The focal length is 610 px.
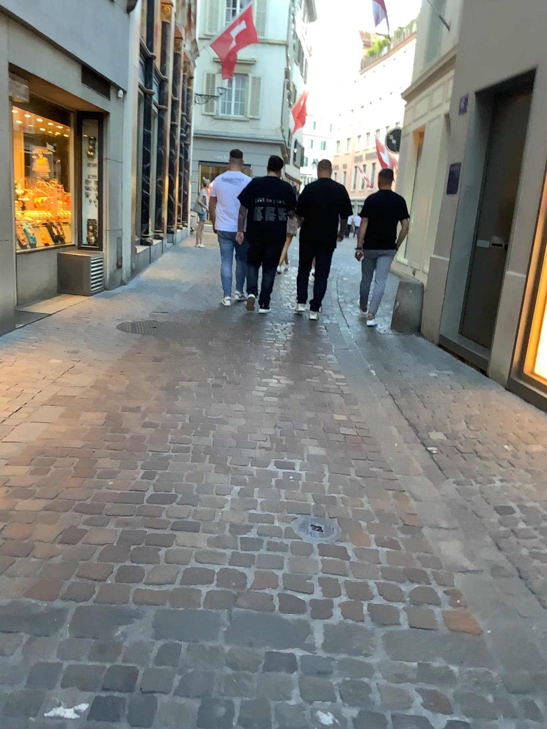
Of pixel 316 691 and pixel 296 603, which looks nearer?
pixel 316 691

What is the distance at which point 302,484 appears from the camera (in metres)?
2.86

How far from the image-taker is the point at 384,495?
283cm

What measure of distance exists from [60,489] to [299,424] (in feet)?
4.79

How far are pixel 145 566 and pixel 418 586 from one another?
967 millimetres

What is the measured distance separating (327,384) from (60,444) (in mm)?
2025

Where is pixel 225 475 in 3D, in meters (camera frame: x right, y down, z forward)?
(-0.22, 0.56, 2.88)

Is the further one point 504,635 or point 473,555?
point 473,555

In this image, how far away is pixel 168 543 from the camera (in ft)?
7.43

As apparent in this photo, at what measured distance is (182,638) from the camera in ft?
5.87

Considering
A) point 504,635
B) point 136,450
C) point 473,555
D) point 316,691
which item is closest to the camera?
point 316,691

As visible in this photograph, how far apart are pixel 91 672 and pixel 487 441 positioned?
257cm

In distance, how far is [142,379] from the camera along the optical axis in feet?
14.1

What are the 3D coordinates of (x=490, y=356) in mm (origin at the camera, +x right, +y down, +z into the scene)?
(1728, -4, 4816)

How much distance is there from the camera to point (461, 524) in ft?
8.61

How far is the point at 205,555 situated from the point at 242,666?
21.9 inches

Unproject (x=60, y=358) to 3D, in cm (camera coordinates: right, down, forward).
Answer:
(-166, 2, 473)

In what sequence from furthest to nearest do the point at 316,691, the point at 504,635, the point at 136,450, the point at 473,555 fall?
the point at 136,450
the point at 473,555
the point at 504,635
the point at 316,691

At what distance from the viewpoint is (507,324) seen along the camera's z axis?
181 inches

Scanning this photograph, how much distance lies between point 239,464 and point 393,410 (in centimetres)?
138

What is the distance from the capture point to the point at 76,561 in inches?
83.6

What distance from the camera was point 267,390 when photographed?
13.7 feet
